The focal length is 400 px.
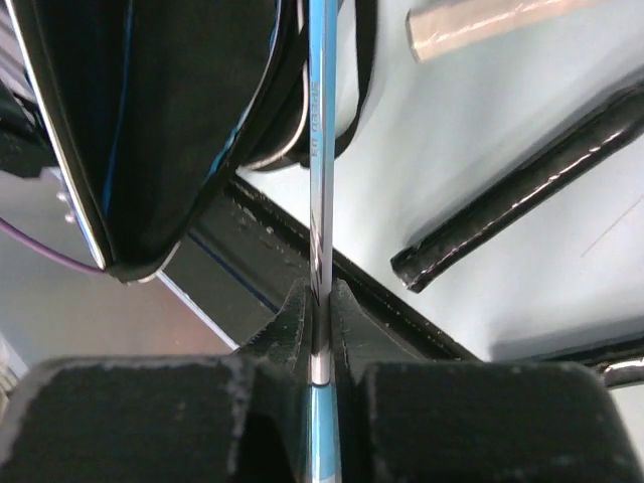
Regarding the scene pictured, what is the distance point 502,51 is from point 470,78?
0.072 ft

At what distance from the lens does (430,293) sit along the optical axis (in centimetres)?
27.7

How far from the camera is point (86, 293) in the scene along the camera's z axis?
0.494 metres

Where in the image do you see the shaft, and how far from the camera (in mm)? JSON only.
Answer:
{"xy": [322, 121], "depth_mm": 114}

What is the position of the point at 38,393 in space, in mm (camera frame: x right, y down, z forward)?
(-24, 13, 33)

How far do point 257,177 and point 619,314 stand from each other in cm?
26.9

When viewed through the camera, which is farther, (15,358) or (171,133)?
(15,358)

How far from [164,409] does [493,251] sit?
0.250 metres

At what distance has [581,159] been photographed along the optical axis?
205 mm

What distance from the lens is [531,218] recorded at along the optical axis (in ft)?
0.775

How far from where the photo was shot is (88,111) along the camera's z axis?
24.2cm

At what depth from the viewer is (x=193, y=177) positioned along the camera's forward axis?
28.3cm

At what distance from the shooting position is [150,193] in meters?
0.282

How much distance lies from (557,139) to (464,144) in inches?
2.06

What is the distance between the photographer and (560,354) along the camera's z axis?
0.802 feet

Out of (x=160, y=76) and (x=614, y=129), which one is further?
(x=160, y=76)

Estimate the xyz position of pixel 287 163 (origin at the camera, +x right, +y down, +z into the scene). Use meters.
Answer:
(-0.030, -0.062, 0.305)

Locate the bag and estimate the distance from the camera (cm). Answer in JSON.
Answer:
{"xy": [161, 121], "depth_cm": 28.9}

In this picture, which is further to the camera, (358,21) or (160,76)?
(160,76)
